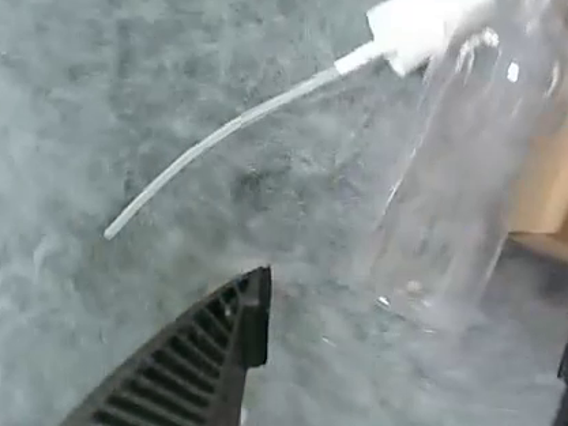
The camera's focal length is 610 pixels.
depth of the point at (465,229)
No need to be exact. approx. 0.20 m
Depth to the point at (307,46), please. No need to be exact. approx. 0.22 m
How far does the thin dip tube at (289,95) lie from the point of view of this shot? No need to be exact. approx. 0.22 m
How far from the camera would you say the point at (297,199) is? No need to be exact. approx. 0.21 m
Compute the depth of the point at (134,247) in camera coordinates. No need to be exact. approx. 0.23 m
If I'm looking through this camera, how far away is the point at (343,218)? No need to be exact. approx. 0.21 m
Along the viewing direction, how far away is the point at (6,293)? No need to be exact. approx. 0.23 m
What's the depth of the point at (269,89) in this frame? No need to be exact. approx. 0.22 m
